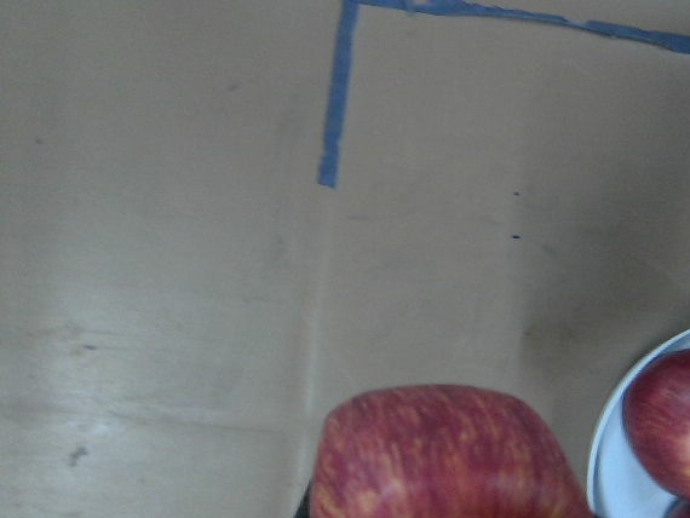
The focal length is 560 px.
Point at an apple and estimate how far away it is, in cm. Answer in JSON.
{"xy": [442, 483], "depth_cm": 10.1}
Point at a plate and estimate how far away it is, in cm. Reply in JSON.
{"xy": [622, 495], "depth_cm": 32.2}
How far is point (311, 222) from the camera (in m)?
0.306
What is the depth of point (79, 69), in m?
0.292
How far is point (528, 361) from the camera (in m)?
0.321
